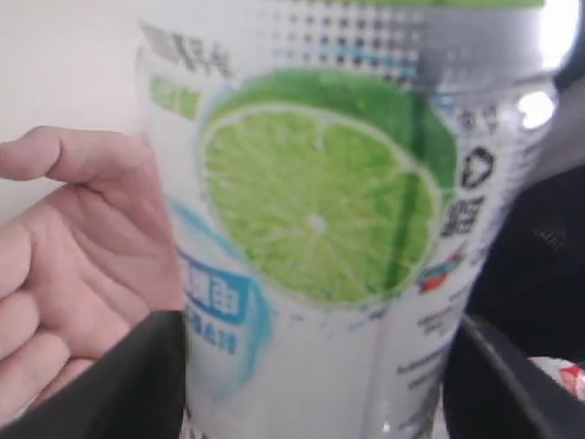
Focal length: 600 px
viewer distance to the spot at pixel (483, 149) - 7.6 cm
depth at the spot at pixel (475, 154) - 7.6 cm
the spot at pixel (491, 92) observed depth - 7.2 cm
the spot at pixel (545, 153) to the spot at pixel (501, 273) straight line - 17.6 cm
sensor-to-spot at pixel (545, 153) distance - 75.8 cm
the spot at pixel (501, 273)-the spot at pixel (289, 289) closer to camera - The spot at pixel (289, 289)
